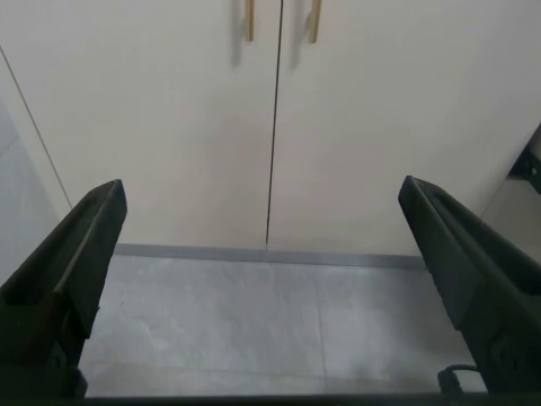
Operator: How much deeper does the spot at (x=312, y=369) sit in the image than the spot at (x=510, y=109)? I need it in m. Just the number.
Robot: 0.157
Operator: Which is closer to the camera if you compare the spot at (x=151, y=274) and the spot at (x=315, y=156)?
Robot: spot at (x=315, y=156)
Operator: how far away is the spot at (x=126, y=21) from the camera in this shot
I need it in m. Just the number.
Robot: 0.501
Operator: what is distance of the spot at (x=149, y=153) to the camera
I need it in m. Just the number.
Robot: 0.658
